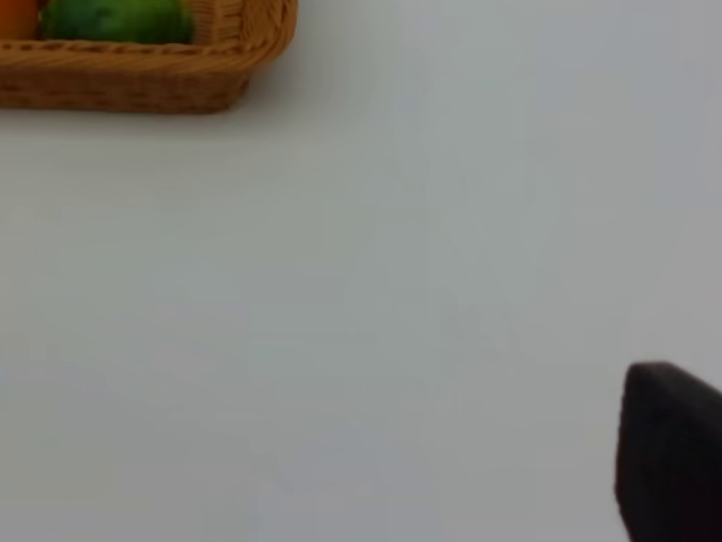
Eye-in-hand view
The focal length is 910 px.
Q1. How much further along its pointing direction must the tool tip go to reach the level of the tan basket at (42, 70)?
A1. around 38.5 centimetres

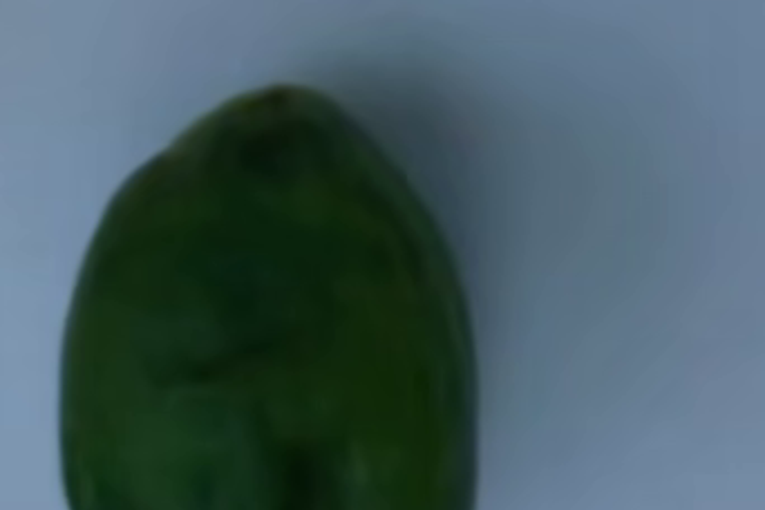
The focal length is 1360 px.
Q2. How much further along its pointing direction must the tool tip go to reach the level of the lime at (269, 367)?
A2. around 5.2 centimetres

